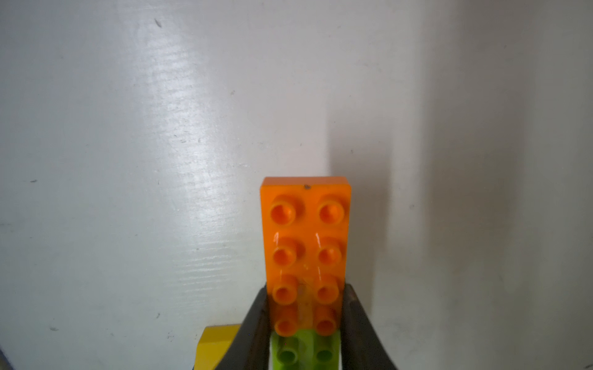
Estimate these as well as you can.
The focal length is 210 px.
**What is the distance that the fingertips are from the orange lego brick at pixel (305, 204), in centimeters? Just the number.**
4.7

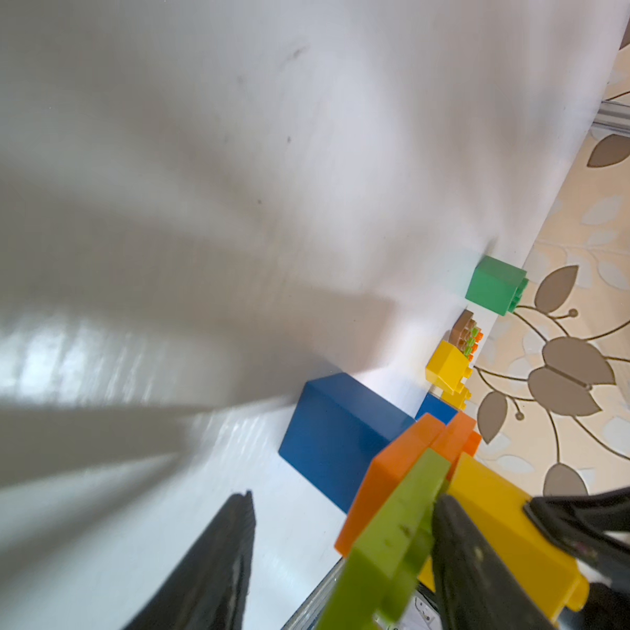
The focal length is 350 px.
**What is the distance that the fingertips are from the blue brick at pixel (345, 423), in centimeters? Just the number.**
3.5

